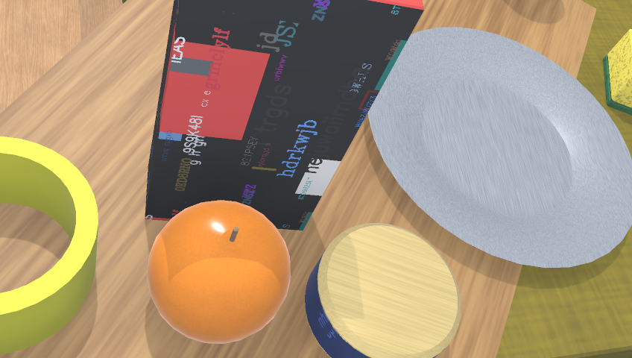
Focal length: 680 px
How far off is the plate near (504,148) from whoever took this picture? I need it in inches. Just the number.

19.9

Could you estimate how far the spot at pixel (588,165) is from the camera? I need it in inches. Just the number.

20.2

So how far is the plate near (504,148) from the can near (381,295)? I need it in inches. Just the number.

7.6

